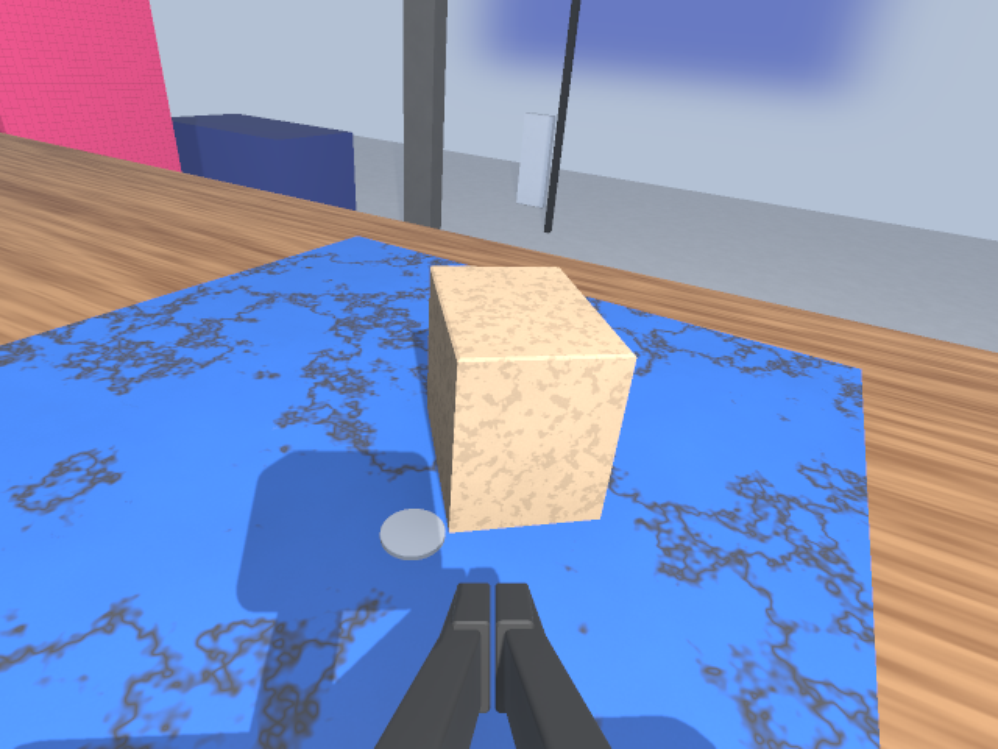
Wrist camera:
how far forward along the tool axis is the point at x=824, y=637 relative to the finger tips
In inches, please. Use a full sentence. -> For the fingertips to be even with the point at x=824, y=637, the arm must advance 0.8 inches.
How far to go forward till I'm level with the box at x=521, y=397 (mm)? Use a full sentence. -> The remaining forward travel before the fingers are even with the box at x=521, y=397 is 29 millimetres.
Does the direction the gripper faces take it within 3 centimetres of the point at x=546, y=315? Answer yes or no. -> No
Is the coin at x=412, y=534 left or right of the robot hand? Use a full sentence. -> In the photo, the coin at x=412, y=534 is found to the left of the gripper.
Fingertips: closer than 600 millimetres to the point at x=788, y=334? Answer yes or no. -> Yes
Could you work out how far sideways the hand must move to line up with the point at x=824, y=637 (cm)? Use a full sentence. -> The arm's lateral step to align the jaws with the point at x=824, y=637 is 9.0 centimetres right.
